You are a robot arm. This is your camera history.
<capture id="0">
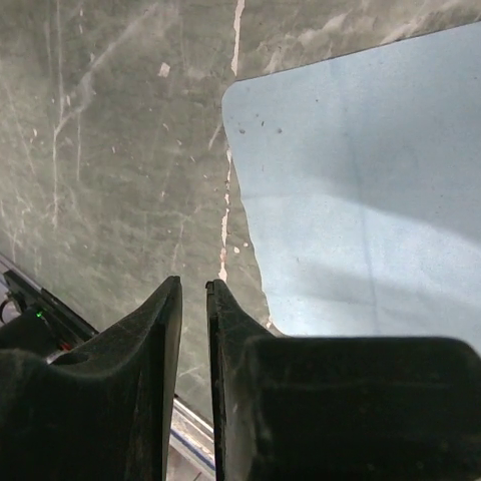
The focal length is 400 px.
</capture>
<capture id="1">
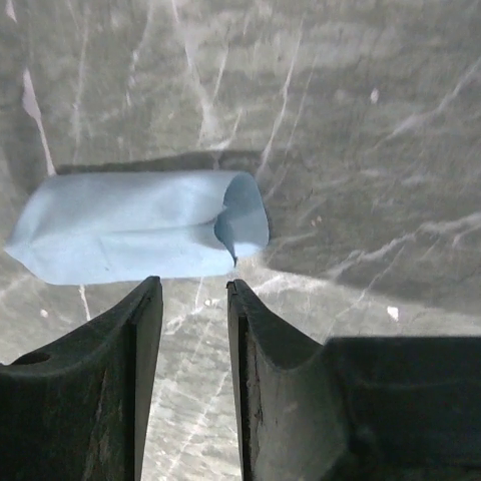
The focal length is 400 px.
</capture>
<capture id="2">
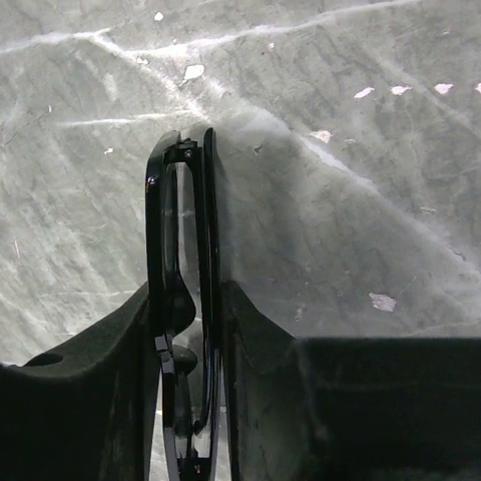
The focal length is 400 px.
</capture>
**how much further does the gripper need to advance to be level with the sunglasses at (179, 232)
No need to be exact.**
Approximately 1 cm.

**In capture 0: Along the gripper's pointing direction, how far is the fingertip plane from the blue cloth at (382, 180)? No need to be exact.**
The blue cloth at (382, 180) is 3 cm ahead.

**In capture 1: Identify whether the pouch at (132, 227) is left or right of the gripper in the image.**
I'm going with left.

